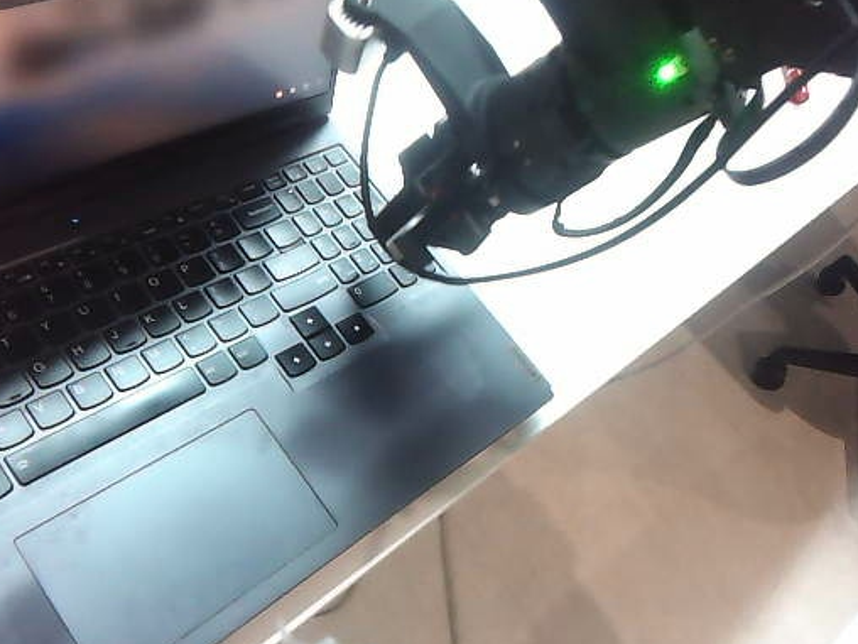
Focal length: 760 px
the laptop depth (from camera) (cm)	38
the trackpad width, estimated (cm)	7
